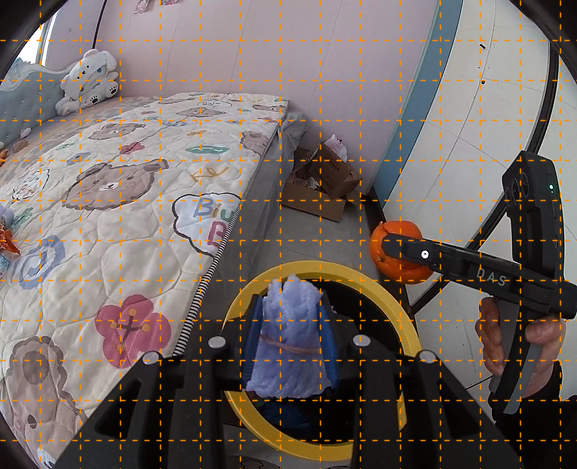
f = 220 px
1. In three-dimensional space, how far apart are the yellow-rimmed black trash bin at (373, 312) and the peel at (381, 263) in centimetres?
18.4cm
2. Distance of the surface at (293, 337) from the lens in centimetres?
9.7cm
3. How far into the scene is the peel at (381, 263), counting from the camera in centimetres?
18.1cm
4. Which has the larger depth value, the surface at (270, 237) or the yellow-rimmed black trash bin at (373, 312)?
the surface at (270, 237)
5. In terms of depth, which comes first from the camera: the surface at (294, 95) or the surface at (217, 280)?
the surface at (217, 280)
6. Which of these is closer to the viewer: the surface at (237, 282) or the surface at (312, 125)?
the surface at (237, 282)
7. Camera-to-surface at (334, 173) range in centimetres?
131.6cm
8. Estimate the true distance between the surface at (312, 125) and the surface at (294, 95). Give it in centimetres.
26.1cm
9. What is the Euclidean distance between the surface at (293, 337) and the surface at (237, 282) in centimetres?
28.6cm
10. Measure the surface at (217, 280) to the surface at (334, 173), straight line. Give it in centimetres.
119.3cm
